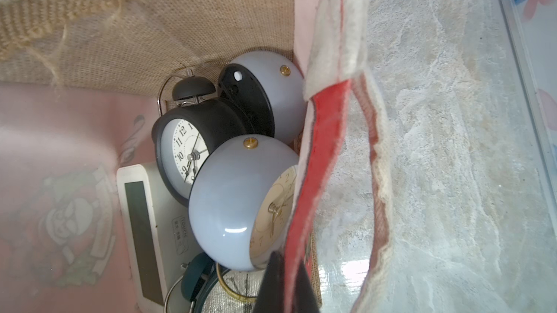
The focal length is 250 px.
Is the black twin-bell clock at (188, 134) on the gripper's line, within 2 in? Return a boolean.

False

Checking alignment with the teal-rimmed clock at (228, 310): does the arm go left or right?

Left

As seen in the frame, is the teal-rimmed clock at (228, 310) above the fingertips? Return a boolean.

False

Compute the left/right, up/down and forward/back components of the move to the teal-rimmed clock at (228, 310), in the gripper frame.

Left 57 mm, then down 138 mm, then forward 60 mm

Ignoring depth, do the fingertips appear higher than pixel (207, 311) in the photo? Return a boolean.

True

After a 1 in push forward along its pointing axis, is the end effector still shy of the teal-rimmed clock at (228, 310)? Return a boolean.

True

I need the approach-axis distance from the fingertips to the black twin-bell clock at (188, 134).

119 mm

